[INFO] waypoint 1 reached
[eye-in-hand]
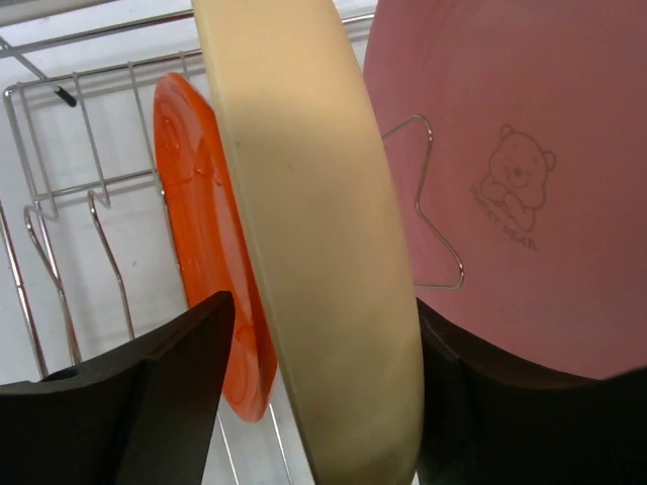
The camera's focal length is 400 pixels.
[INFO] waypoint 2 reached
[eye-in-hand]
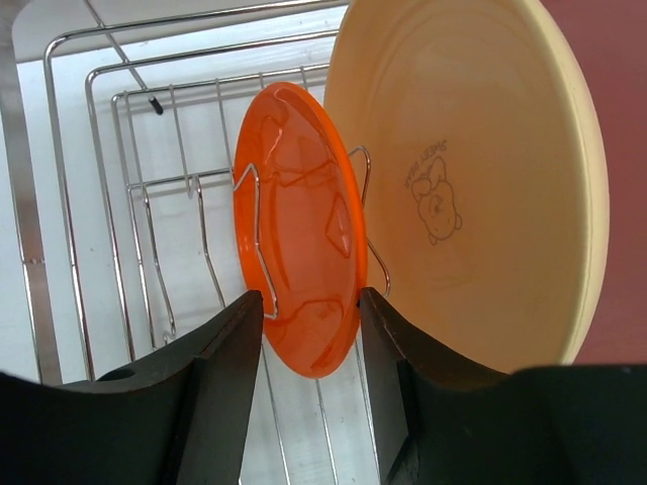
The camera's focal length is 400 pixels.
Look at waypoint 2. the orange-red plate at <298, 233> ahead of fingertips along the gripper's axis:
2.6in
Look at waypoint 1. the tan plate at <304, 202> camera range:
3.0in
